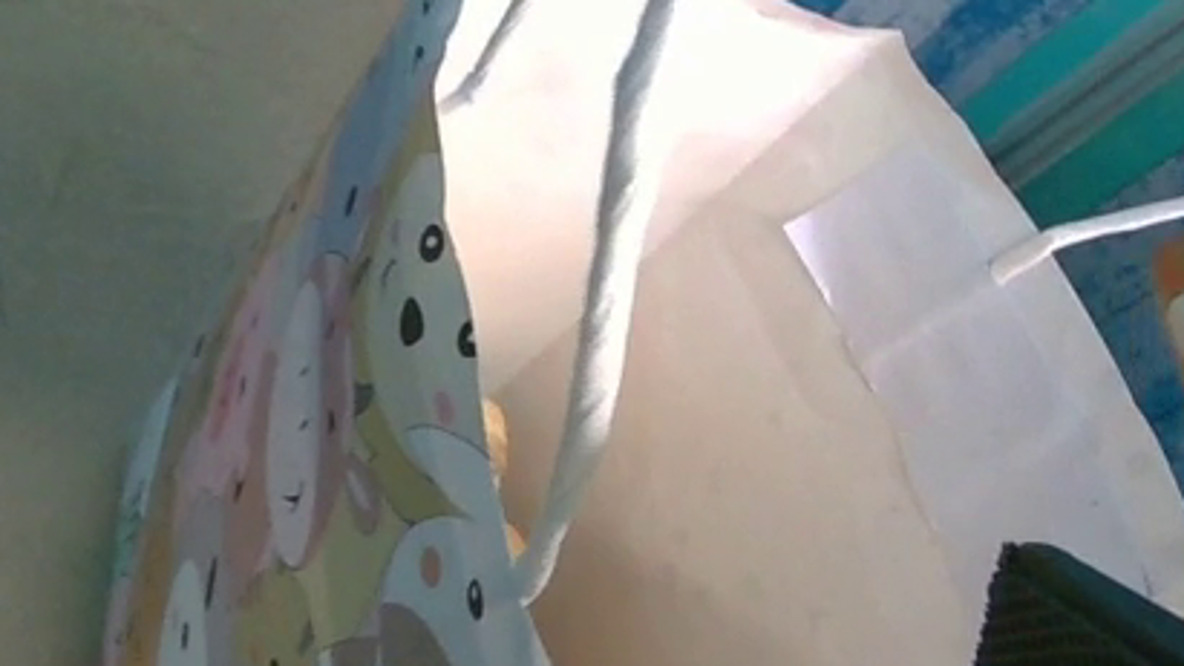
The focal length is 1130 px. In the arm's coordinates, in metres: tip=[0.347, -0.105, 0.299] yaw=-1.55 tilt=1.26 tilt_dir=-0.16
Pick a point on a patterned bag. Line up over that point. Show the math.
Patterned bag: pixel (361, 508)
Where the gripper would land: below the picture
Offset right in the picture: about 0.015 m
Offset up in the picture: about 0.040 m
Picture right, in the arm's axes = (cos(yaw), sin(yaw)) = (cos(-1.55), sin(-1.55)) = (0.021, -1.000)
Picture up, in the arm's axes = (-sin(yaw), cos(yaw)) = (1.000, 0.021)
Move = offset right * picture right + offset up * picture up = 0.015 * (0.021, -1.000) + 0.040 * (1.000, 0.021) = (0.040, -0.014) m
Goal = tip + move = (0.347, -0.105) + (0.040, -0.014) = (0.387, -0.119) m
Length of the move = sqrt(0.040^2 + (-0.014)^2) = 0.042 m
Lined up before the move (within 0.02 m)? 0.042 >= 0.02, so no
